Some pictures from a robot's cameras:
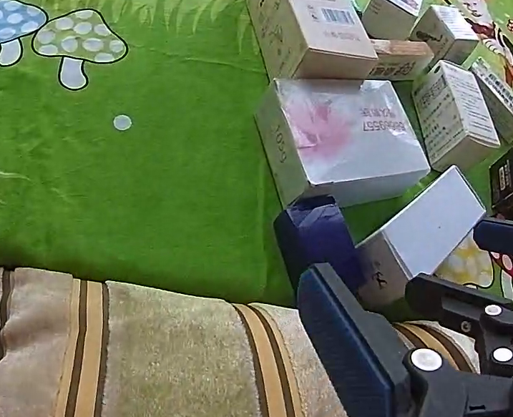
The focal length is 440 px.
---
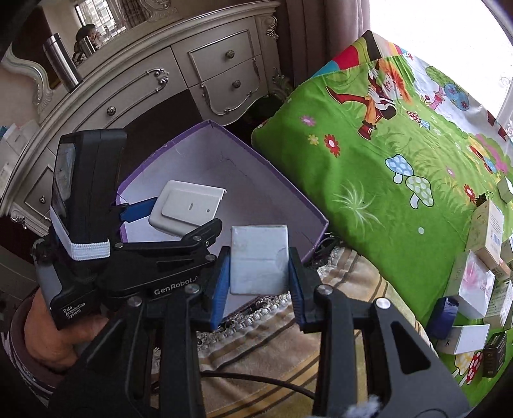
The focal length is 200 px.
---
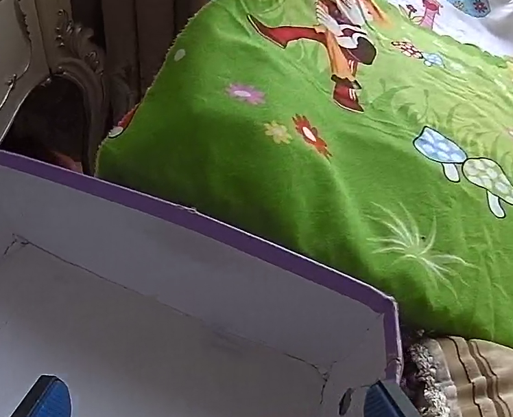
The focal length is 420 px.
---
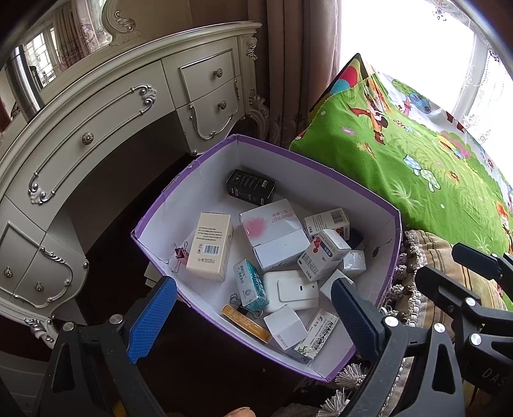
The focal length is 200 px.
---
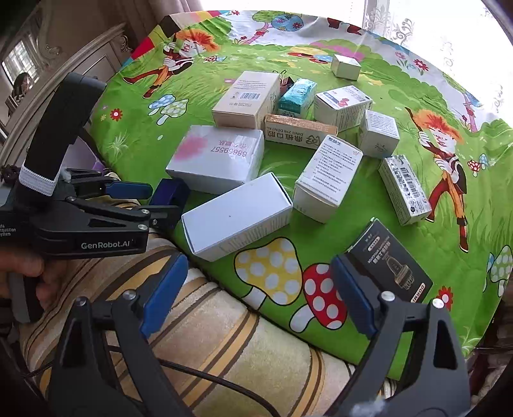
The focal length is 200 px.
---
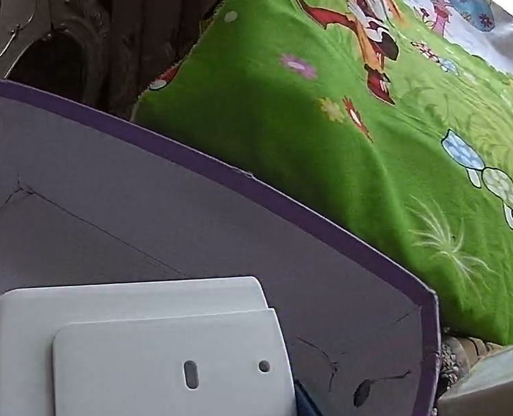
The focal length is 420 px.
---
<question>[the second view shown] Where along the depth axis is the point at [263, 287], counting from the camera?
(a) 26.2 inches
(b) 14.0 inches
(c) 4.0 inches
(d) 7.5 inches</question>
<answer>c</answer>
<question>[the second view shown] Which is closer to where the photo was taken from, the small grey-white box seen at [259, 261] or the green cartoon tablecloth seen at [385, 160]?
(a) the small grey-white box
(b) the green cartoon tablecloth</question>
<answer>a</answer>
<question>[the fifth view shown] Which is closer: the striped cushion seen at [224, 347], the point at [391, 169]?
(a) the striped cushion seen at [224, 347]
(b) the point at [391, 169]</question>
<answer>a</answer>
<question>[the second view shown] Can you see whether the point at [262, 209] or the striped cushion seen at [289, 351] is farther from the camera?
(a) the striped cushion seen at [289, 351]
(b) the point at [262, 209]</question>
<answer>b</answer>
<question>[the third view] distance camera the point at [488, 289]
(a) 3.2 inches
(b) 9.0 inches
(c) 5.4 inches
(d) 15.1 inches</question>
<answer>b</answer>
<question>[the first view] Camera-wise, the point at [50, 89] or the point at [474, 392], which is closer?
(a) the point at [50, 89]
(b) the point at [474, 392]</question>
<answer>b</answer>
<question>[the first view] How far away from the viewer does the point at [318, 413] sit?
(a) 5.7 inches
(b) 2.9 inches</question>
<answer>a</answer>
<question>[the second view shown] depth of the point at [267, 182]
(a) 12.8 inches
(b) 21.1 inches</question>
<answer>a</answer>
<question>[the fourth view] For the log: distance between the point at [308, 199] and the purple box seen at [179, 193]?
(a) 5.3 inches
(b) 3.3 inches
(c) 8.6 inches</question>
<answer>c</answer>
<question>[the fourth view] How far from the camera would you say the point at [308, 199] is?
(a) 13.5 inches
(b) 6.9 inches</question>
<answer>a</answer>
